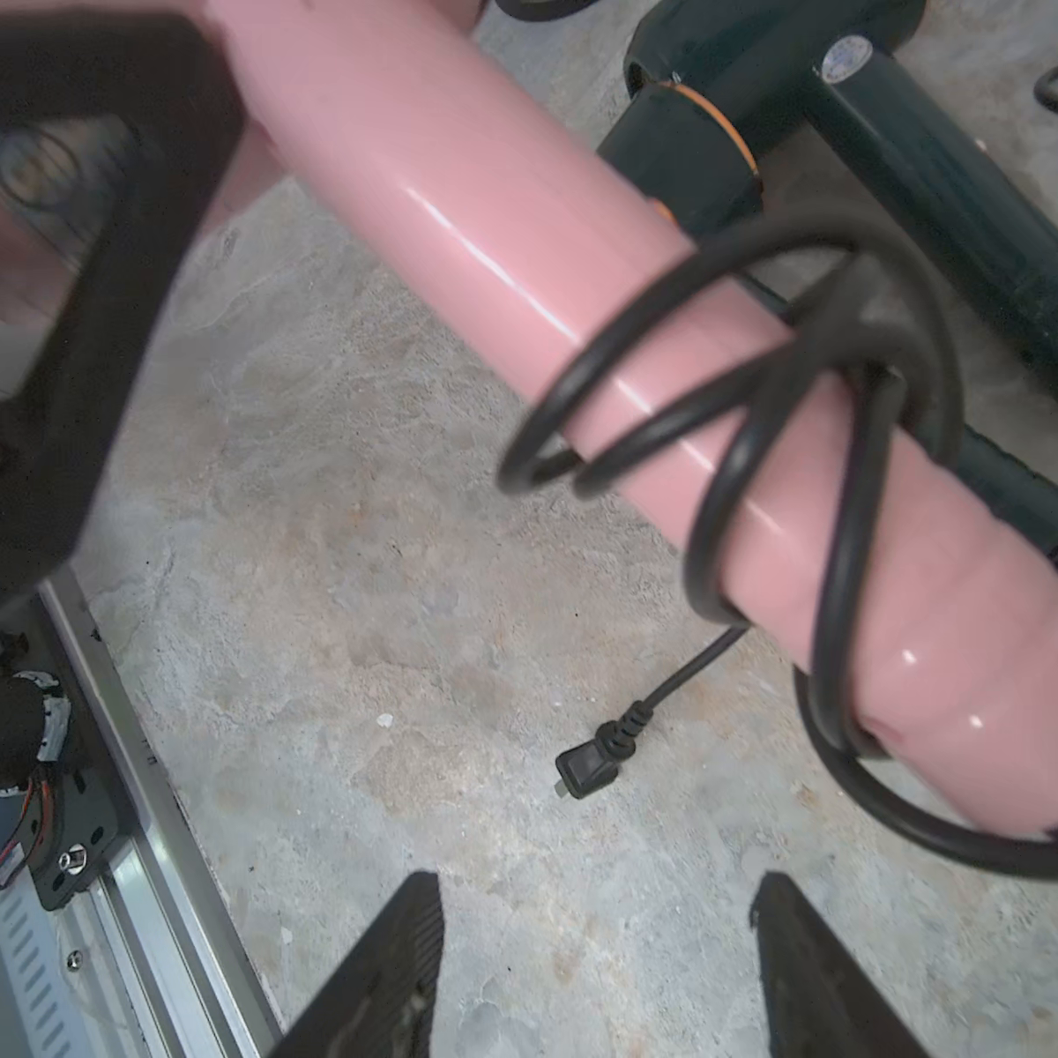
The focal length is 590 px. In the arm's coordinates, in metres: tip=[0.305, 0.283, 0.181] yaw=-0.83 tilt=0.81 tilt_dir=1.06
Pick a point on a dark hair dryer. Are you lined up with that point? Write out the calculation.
Dark hair dryer: at (916, 164)
Spot straight below the gripper: (721, 810)
Error right in the picture: about 0.096 m
Error up in the picture: about 0.231 m
Picture right, in the arm's axes = (cos(yaw), sin(yaw)) = (cos(-0.83), sin(-0.83)) = (0.675, -0.738)
Picture up, in the arm's axes = (-sin(yaw), cos(yaw)) = (0.738, 0.675)
Move = error right * picture right + error up * picture up = 0.096 * (0.675, -0.738) + 0.231 * (0.738, 0.675) = (0.235, 0.085) m
New position = tip + move = (0.305, 0.283) + (0.235, 0.085) = (0.540, 0.368) m
Length of the move = sqrt(0.235^2 + 0.085^2) = 0.250 m
Lined up (within 0.02 m)? 0.250 >= 0.02, so no
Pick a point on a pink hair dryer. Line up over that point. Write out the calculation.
Pink hair dryer: at (469, 248)
Spot straight below the gripper: (721, 810)
Error right in the picture: about -0.007 m
Error up in the picture: about 0.088 m
Picture right, in the arm's axes = (cos(yaw), sin(yaw)) = (cos(-0.83), sin(-0.83)) = (0.675, -0.738)
Picture up, in the arm's axes = (-sin(yaw), cos(yaw)) = (0.738, 0.675)
Move = error right * picture right + error up * picture up = -0.007 * (0.675, -0.738) + 0.088 * (0.738, 0.675) = (0.060, 0.065) m
New position = tip + move = (0.305, 0.283) + (0.060, 0.065) = (0.365, 0.348) m
Length of the move = sqrt(0.060^2 + 0.065^2) = 0.088 m
Lined up to begin with (within 0.02 m)? 0.088 >= 0.02, so no
